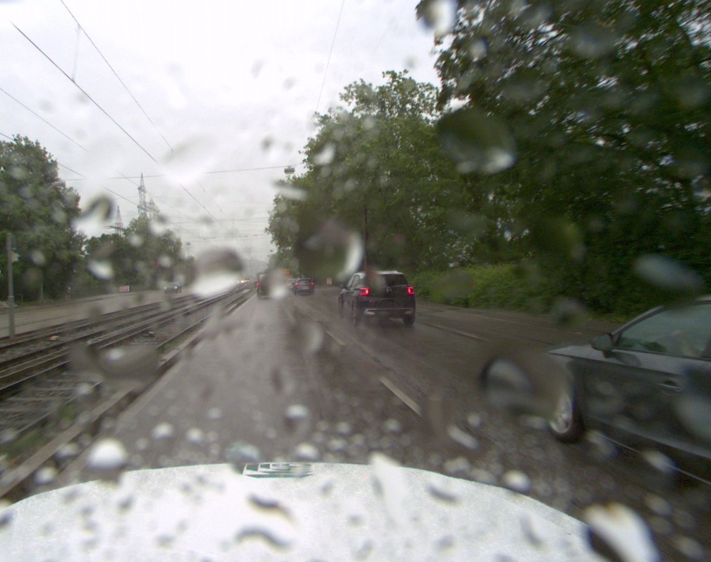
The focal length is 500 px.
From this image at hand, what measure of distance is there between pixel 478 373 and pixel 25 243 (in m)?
42.9

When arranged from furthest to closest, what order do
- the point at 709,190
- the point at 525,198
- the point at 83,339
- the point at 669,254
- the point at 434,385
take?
the point at 525,198 > the point at 83,339 > the point at 669,254 > the point at 709,190 > the point at 434,385

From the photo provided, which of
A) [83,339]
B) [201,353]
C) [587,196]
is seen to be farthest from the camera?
[587,196]

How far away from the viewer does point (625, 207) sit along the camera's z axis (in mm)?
13094

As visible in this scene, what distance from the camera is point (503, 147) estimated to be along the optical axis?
12.3 m

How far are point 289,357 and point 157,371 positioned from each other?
2.62m

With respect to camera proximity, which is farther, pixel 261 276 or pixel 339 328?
pixel 261 276

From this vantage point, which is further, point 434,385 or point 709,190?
point 709,190

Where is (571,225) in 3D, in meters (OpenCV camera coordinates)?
(6.58, -1.76, 17.41)

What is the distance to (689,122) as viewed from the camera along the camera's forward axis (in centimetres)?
1123

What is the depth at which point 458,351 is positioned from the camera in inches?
400

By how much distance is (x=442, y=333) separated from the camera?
13461 millimetres

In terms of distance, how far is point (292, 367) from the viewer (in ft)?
27.5

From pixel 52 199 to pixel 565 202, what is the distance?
44.0 m

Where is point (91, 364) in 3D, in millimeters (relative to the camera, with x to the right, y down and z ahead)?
(-5959, 1854, 10320)

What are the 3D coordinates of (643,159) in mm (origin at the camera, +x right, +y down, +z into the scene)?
(7130, -3084, 14366)

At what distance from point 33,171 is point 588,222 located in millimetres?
47354

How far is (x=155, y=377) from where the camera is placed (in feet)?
23.1

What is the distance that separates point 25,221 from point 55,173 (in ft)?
26.7

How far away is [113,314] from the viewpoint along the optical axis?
24.7 m

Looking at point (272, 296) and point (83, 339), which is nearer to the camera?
point (83, 339)

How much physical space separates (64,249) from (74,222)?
6.27 metres

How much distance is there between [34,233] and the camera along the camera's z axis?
43.7 meters
